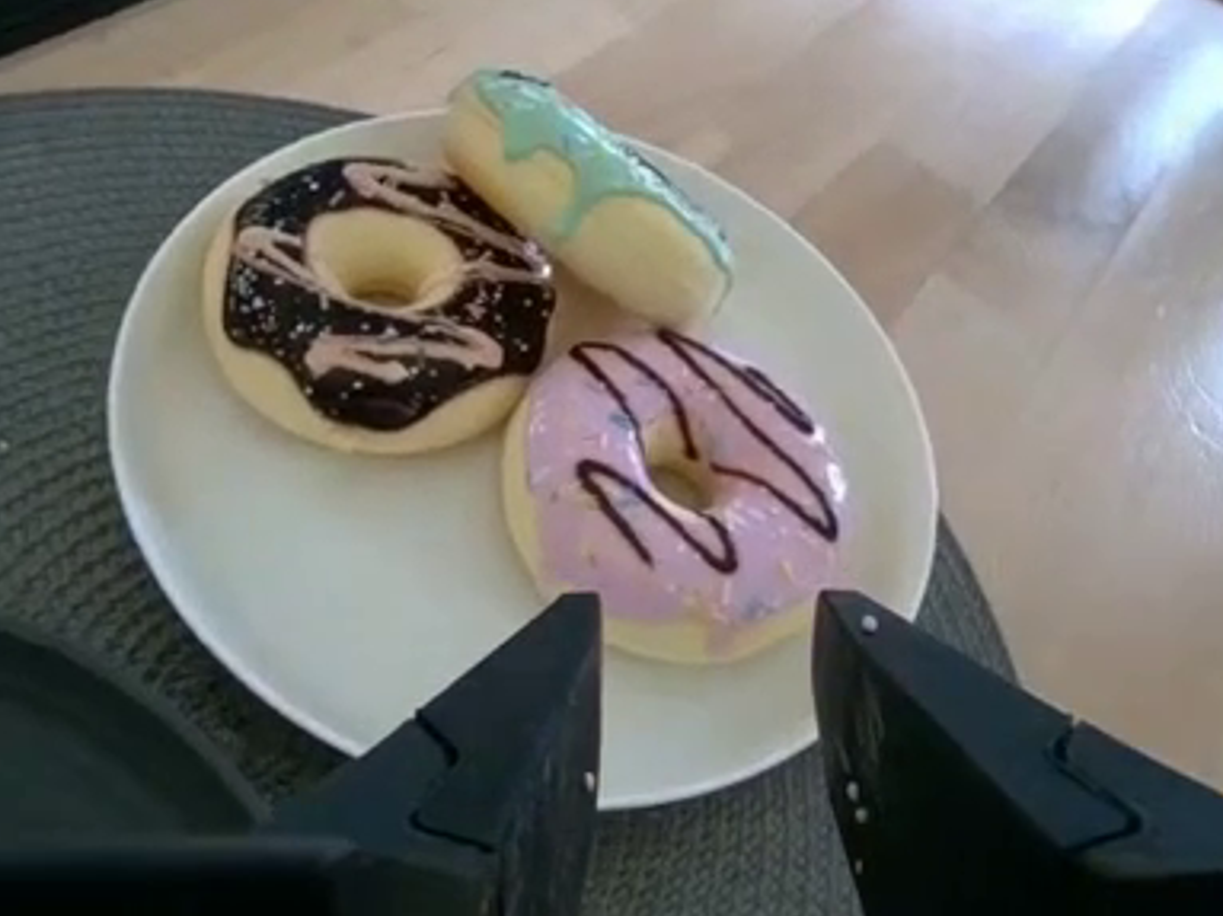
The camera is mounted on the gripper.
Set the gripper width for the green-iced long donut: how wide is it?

Around 3.0 cm across.

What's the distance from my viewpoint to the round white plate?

Its depth is about 21.3 cm.

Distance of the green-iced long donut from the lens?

Close to 22.3 cm.

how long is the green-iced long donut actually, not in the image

That's around 7.8 cm.

